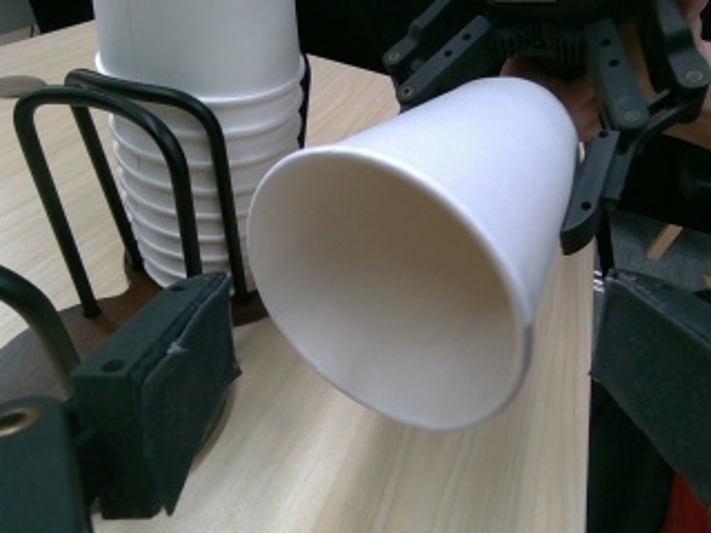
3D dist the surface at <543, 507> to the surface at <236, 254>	7 inches
